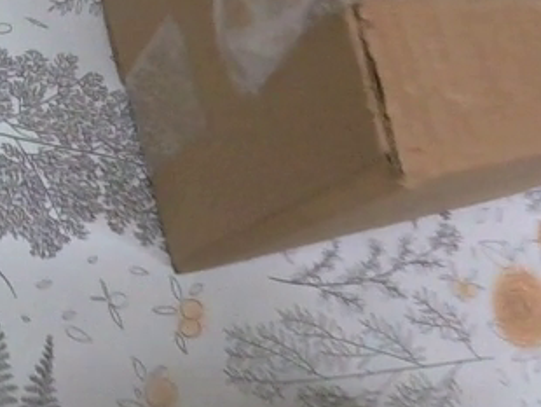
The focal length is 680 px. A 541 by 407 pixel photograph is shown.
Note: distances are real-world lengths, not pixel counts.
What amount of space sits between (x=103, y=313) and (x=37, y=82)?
102 millimetres

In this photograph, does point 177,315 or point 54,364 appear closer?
point 54,364

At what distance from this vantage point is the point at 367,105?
161 mm

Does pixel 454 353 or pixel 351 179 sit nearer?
pixel 351 179

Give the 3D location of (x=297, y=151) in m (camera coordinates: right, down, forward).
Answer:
(0.008, -0.015, 0.191)

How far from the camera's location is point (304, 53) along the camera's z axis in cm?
18.0

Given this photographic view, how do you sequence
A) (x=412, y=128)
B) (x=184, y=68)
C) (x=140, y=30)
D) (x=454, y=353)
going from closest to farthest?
(x=412, y=128)
(x=184, y=68)
(x=140, y=30)
(x=454, y=353)

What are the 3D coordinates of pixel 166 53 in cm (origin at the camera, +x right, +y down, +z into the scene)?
(-3.9, -5.7, 26.1)

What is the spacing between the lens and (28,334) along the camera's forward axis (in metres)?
0.267

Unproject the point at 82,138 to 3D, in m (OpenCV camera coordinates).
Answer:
(-0.080, -0.028, 0.298)

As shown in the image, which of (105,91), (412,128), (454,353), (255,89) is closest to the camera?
(412,128)

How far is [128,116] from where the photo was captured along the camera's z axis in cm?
31.1

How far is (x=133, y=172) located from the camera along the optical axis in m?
0.304

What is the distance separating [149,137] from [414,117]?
0.156 meters

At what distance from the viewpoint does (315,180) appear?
18.6 cm

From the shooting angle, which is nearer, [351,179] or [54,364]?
[351,179]

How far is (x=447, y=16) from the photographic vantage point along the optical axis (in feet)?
0.585

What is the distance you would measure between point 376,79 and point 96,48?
18.7 cm

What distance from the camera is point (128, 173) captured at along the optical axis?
0.303 m

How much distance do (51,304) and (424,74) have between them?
0.178m

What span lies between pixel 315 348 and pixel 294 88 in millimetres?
165

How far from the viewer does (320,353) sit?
31.8 centimetres

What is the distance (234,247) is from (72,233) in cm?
7.6
